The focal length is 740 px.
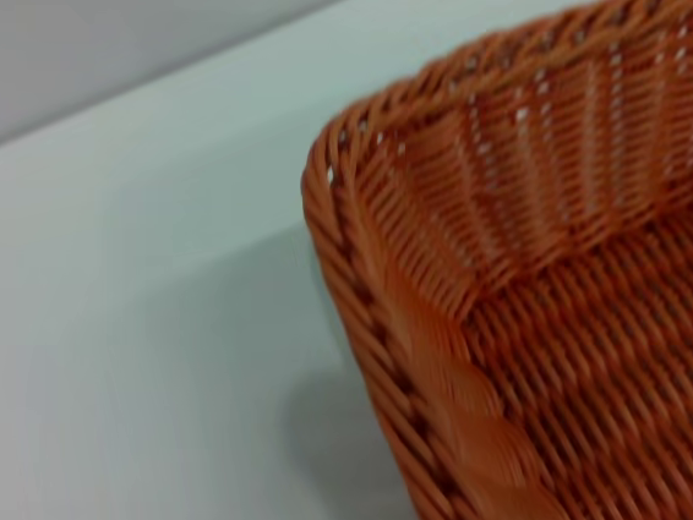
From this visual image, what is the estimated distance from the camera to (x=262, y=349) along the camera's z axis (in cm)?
30.6

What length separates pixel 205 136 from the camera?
36.7cm

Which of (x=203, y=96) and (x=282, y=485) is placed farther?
(x=203, y=96)

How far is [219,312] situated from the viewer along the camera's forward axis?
0.317 metres

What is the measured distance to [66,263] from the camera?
13.42 inches

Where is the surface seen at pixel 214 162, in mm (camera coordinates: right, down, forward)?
(-64, -48, 358)

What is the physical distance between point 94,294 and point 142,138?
88mm

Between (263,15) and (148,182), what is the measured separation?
0.106 metres

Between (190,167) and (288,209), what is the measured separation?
58 mm

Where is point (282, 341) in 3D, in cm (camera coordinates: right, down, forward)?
(-2.6, 3.4, 30.6)

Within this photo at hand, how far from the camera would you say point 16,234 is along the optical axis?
353 mm

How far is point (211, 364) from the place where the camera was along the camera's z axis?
0.306 m

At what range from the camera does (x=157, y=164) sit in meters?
0.363

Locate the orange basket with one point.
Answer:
(525, 319)

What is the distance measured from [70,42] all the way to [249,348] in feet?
0.552

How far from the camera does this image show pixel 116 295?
329mm
